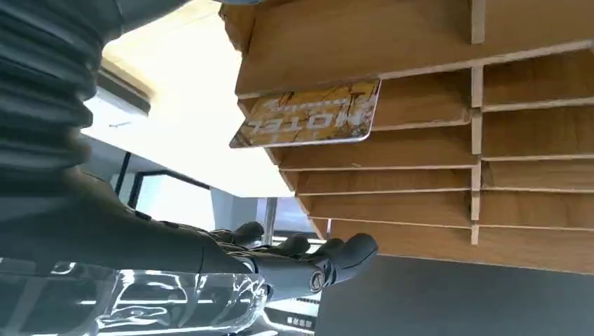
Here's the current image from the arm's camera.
Query: Need depth of the yellow-orange printed plastic card seen at (308, 122) from the camera. (in cm)
Result: 10.5 cm
Query: Need depth of the surface at (280, 59) from the camera. (in cm)
Result: 13.1 cm
Query: Need depth of the surface at (374, 178) from the camera. (in cm)
Result: 16.8 cm
Query: Need depth of the surface at (324, 124) from the camera. (in cm)
Result: 10.1 cm
Query: Need depth of the surface at (574, 75) from the camera. (in cm)
Result: 10.0 cm
Query: Need depth of the surface at (204, 150) from the camera. (in cm)
Result: 45.2 cm
Query: What depth would a depth sensor at the camera report for the surface at (424, 274)? (in cm)
Result: 25.9 cm
Query: How far does the camera sit from the surface at (491, 180)? (in cm)
Result: 13.7 cm
